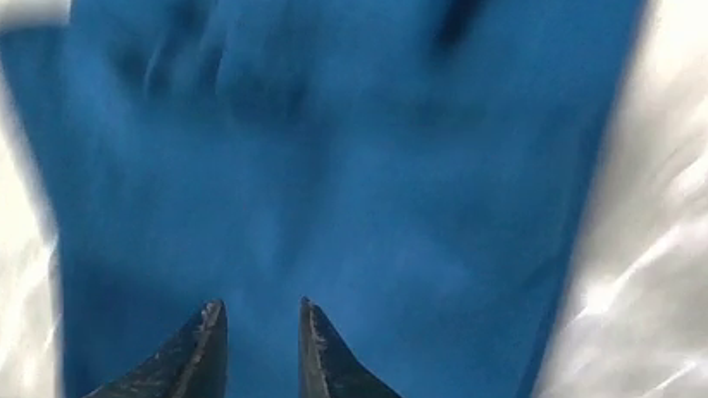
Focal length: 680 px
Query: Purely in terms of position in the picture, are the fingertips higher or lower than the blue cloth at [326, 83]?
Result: lower
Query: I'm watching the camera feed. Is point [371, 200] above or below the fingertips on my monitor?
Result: above
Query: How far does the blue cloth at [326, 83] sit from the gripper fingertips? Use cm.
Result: about 8.6 cm
